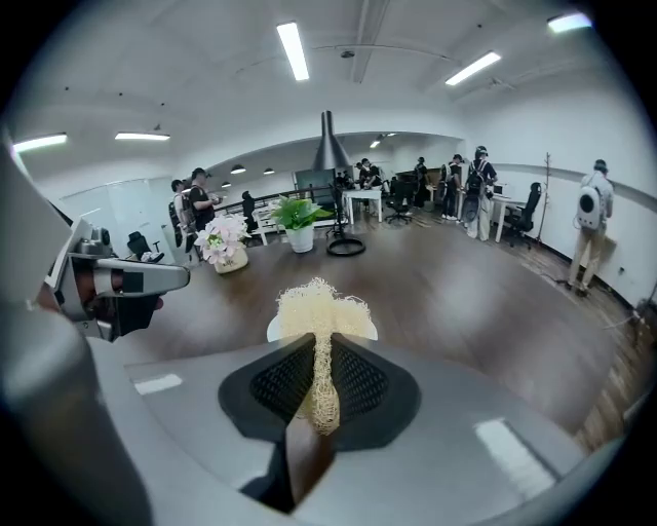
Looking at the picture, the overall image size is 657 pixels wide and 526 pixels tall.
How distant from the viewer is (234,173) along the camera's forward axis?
3854 millimetres

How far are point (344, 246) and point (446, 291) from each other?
1.196 ft

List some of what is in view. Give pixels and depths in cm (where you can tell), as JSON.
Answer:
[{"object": "scrubber", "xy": [320, 309], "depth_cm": 11.2}, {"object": "plate", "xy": [274, 330]}]

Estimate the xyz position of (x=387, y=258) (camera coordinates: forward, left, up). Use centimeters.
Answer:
(44.6, -18.0, 0.0)

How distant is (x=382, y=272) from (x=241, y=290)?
375mm

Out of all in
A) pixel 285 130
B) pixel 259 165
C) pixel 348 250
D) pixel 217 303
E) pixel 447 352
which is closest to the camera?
pixel 447 352

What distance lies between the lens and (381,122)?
2659 mm

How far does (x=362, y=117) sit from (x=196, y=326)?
4.088 meters

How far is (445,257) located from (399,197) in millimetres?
3111

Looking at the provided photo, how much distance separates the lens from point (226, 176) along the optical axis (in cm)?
386.4

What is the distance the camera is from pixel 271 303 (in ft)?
1.067

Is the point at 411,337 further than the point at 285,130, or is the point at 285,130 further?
the point at 285,130

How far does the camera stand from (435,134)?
2.642 m

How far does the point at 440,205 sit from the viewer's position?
349.6cm

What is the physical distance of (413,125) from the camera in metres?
2.617

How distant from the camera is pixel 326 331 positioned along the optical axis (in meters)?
0.104

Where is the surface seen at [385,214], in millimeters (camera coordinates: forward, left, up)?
(3640, -1444, 1089)

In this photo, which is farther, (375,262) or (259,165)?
(259,165)
